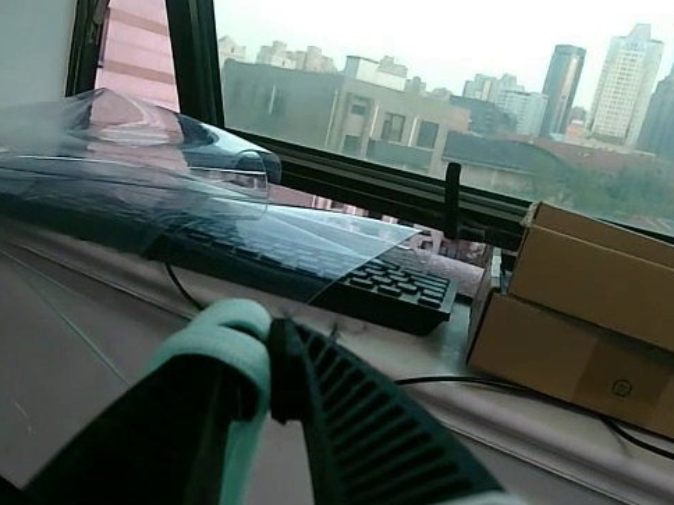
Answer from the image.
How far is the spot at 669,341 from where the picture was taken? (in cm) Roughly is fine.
32 cm
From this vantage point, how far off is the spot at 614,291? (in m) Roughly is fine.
0.32 m
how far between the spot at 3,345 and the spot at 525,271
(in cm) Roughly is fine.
41 cm
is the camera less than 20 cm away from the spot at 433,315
no
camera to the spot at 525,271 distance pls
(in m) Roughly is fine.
0.32 m
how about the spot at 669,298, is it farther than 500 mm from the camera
no
